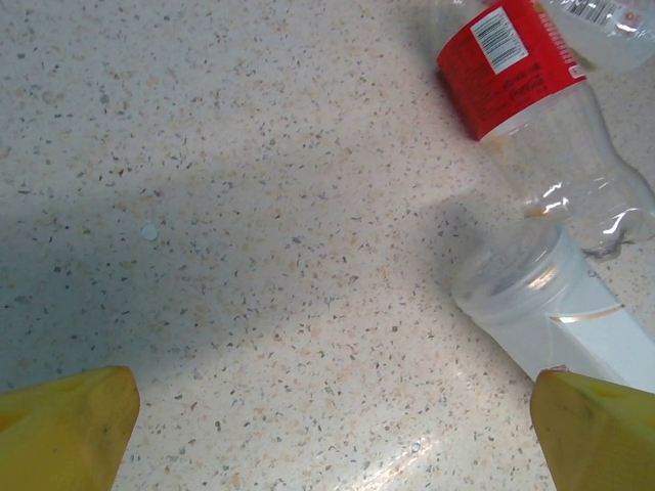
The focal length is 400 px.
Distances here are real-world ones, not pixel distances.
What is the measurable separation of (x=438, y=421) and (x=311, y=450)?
7.5 centimetres

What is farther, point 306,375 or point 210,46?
point 210,46

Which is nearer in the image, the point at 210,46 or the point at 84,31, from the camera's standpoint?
the point at 84,31

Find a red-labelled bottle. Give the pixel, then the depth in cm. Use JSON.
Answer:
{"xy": [512, 67], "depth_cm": 23.4}

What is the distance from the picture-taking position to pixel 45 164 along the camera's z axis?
17.7 cm

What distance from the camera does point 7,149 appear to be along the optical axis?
0.173 metres

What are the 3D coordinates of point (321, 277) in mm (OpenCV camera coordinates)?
(-3, 18, 214)

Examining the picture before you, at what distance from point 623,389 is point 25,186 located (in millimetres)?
219

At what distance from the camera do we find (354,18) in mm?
273

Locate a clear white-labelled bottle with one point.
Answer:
[558, 307]

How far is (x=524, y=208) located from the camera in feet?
0.951

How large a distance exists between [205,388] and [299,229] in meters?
0.091

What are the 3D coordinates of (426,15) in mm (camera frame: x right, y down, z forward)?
(76, -176, 303)

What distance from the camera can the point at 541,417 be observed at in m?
0.088

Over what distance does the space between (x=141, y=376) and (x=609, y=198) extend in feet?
0.892

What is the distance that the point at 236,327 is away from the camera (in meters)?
0.191

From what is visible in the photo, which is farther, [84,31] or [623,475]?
[84,31]

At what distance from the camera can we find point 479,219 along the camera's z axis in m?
0.269

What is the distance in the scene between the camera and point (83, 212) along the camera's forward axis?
0.178 m
